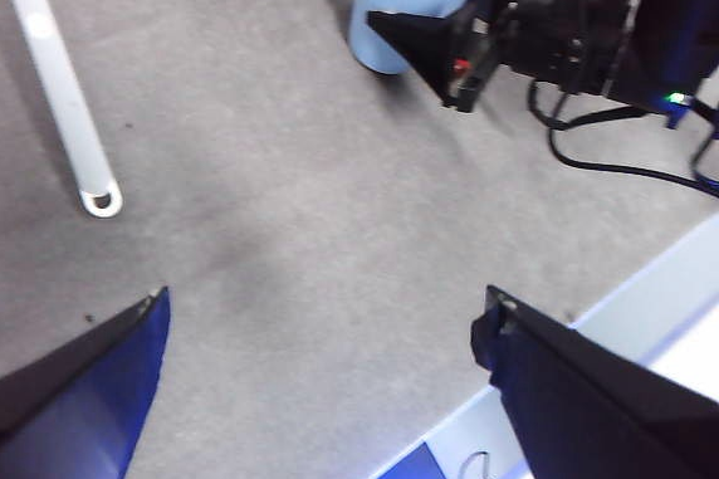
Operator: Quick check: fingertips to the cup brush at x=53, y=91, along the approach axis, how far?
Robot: 22.0 centimeters
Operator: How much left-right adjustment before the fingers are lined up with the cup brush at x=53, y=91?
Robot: left by 16.0 centimeters
